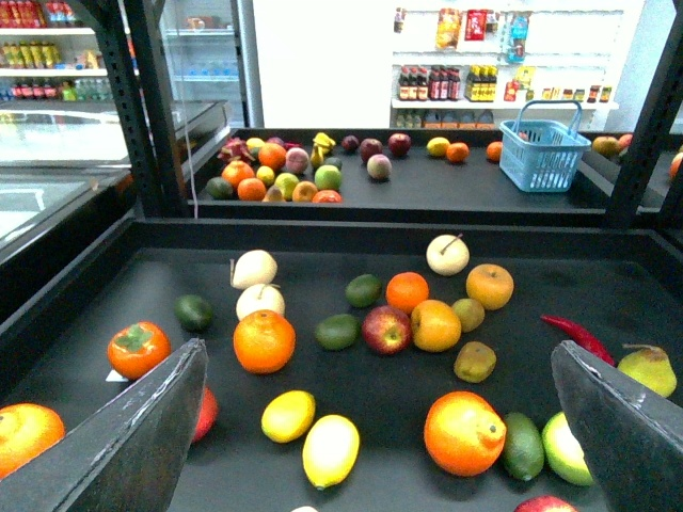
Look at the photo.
How wide is the lemon located at (288, 415), so I know how far to open the claw? A rough figure will do. Spell it out.
=> Eight centimetres
Distance of the lemon located at (288, 415) from the lens? A rough figure will do. Spell it out.
=> Fifty-six centimetres
Nearer to camera: the larger orange located at (32, 427), or the dark shelf tray located at (141, 272)?
=> The larger orange
